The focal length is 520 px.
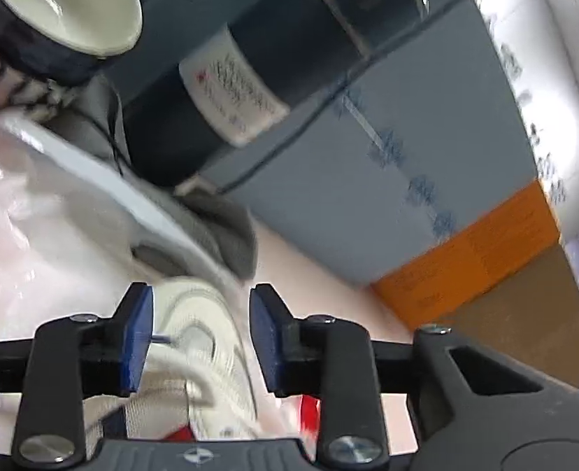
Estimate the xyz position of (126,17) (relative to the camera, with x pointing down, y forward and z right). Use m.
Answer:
(-0.122, 0.266, -0.089)

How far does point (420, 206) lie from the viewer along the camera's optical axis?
0.569 metres

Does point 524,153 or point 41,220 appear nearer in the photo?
point 41,220

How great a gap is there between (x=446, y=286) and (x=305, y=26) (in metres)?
0.591

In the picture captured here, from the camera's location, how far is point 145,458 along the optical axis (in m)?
0.059

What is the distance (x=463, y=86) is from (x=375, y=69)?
0.100m

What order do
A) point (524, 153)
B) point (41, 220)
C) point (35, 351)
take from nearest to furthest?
point (35, 351), point (41, 220), point (524, 153)

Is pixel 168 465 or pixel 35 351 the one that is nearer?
pixel 168 465

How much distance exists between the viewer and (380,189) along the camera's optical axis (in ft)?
1.723

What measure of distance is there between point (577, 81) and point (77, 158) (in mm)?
5599

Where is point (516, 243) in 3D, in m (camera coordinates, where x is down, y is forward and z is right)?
(0.021, 0.747, 0.347)

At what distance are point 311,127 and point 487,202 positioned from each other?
11.44 inches

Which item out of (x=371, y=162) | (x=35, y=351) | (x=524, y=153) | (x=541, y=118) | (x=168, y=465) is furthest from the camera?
(x=541, y=118)

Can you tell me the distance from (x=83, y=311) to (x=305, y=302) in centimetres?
29.8

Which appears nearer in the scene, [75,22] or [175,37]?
[75,22]

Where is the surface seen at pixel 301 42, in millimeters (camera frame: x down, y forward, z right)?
(-106, 277, 9)

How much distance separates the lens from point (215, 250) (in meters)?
0.314

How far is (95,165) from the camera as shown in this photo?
9.74 inches

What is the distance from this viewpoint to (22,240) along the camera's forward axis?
22.0 centimetres

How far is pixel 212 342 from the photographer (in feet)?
0.774

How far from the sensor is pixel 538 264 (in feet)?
2.542

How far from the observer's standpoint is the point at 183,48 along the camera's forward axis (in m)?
0.330

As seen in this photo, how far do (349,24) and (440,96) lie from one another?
201 mm
